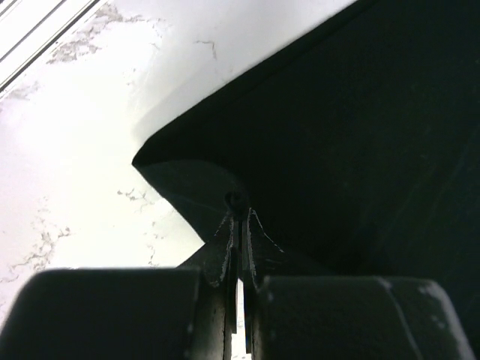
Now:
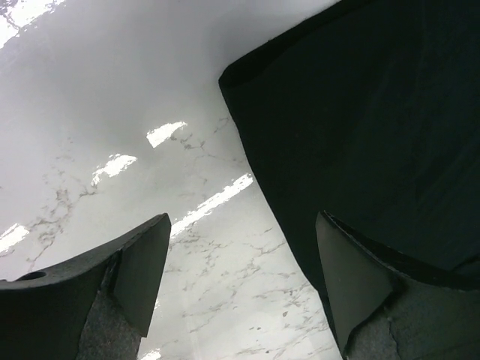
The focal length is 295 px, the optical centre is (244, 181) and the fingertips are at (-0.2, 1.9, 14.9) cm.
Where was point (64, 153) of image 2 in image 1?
[43, 207]
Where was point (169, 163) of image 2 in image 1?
[121, 210]
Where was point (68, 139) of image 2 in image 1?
[44, 197]
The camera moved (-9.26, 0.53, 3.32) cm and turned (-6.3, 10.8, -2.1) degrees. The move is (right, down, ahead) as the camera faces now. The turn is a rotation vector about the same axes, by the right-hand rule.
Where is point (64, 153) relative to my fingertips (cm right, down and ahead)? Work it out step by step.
Same point in image 1: (43, 207)
Lens distortion: small
With the camera's turn undone = (43, 207) rotated by (6.3, -10.8, 2.1) degrees = (-51, 166)
Parallax in x = -51 - 64 = -115 px
Pixels from centre = -51 - 244 = -295 px
Depth = (focal length * move right - pixels from centre * move ahead) / parallax = (295 * (-9.26) - (-295) * 3.32) / (-115) = (-2731.7 - (-979.4)) / (-115) = -1752.3 / (-115) = 15.2 cm
Right of the camera = (x - centre x) * depth / focal length = (64 - 244) * 15.2 / 295 = -9.3 cm
Down from the camera = (y - centre y) * depth / focal length = (153 - 181) * 15.2 / 295 = -1.4 cm
Offset = (right, down, depth) - fingertips = (-9.3, -1.4, 15.2) - (-0.2, 1.9, 14.9) = (-9.1, -3.3, 0.3) cm
Between the fingers? no
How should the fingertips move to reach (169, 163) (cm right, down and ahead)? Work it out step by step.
Same point in image 1: (121, 210)
Lens distortion: small
With the camera's turn undone = (121, 210) rotated by (6.3, -10.8, 2.1) degrees = (49, 173)
Parallax in x = 49 - 169 = -120 px
Pixels from centre = 49 - 244 = -195 px
Depth = (focal length * move right - pixels from centre * move ahead) / parallax = (295 * (-9.26) - (-195) * 3.32) / (-120) = (-2731.7 - (-647.4)) / (-120) = -2084.3 / (-120) = 17.4 cm
Right of the camera = (x - centre x) * depth / focal length = (169 - 244) * 17.4 / 295 = -4.4 cm
Down from the camera = (y - centre y) * depth / focal length = (163 - 181) * 17.4 / 295 = -1.1 cm
Offset = (right, down, depth) - fingertips = (-4.4, -1.1, 17.4) - (-0.2, 1.9, 14.9) = (-4.2, -3.0, 2.5) cm
Between the fingers? no
